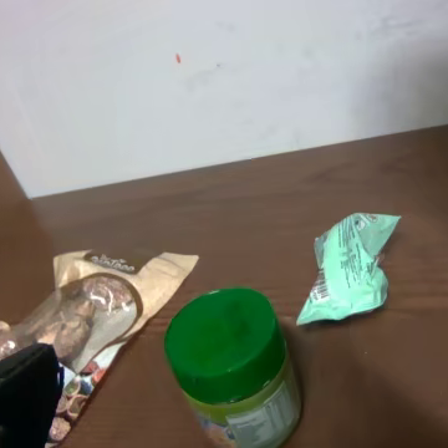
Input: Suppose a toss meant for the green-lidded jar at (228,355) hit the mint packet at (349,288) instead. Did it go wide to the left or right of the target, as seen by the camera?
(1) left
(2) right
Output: 2
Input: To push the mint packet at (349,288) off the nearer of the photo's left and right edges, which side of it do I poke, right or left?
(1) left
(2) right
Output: 1
